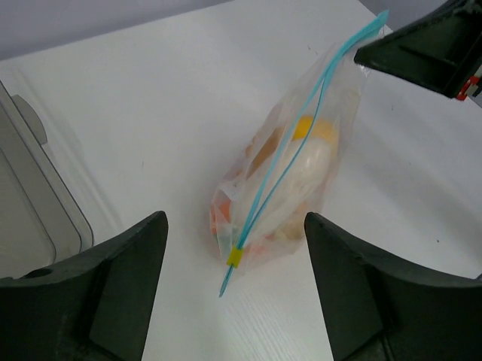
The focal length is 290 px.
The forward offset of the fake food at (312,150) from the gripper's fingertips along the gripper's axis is 120 mm.
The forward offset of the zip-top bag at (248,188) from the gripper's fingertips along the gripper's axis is 101 mm.
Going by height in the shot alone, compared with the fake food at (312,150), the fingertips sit lower.
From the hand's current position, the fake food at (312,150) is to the right.
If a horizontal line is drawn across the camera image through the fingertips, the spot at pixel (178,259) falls below it.
